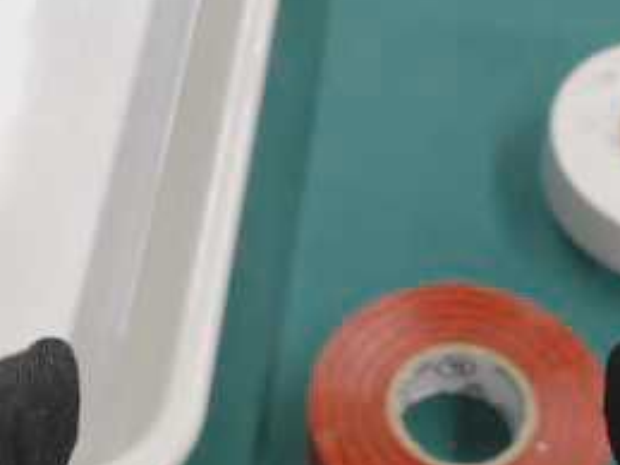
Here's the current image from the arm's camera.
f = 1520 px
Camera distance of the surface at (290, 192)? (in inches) Close to 16.8 inches.
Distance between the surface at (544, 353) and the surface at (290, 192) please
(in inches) Best guess: 3.6 inches.
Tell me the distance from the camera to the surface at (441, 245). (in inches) About 16.4 inches from the camera.
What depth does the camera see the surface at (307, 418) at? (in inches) 14.2 inches from the camera.
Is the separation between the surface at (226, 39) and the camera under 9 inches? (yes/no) no
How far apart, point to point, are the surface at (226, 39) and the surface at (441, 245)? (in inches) Somewhere around 3.2 inches.
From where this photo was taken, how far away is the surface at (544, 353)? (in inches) 14.7 inches, roughly.
